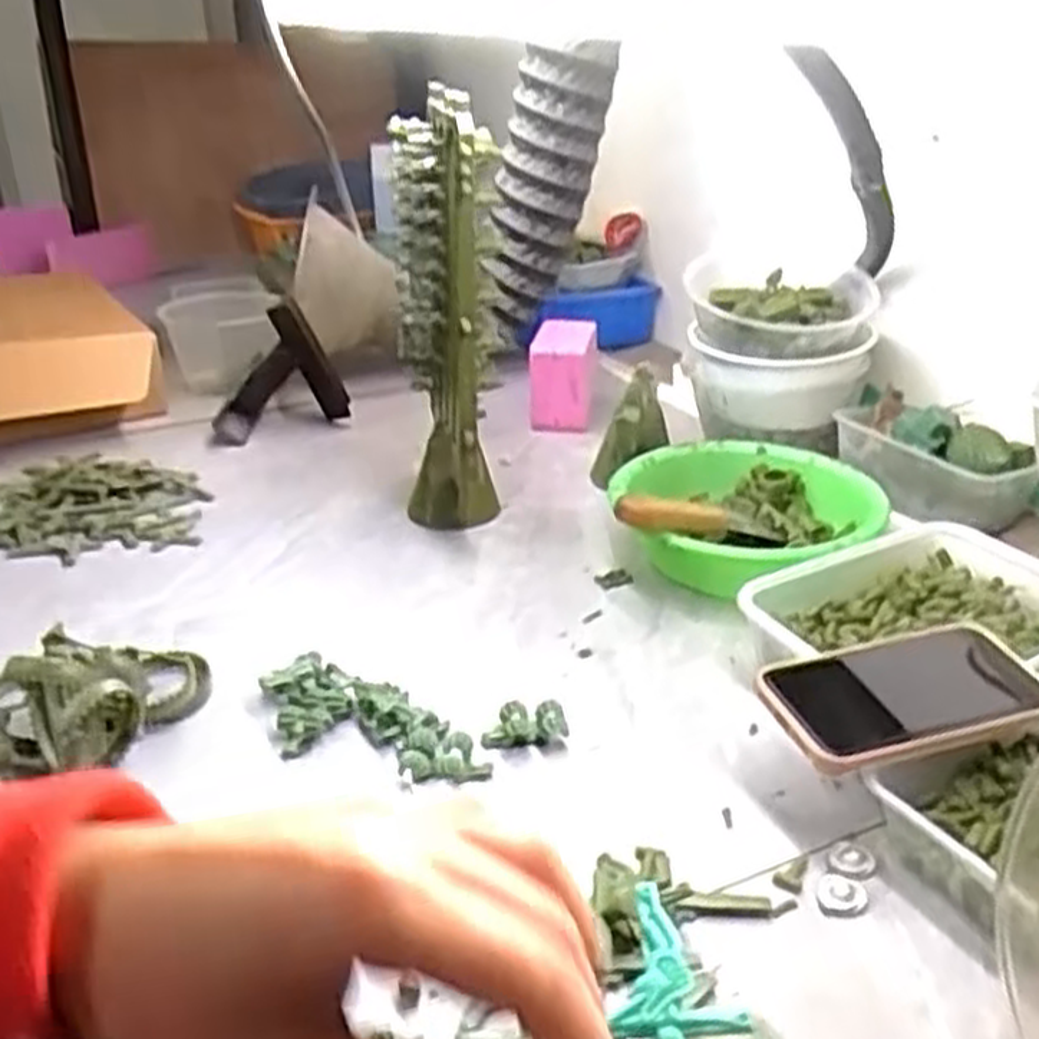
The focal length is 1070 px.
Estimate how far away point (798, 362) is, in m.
0.92
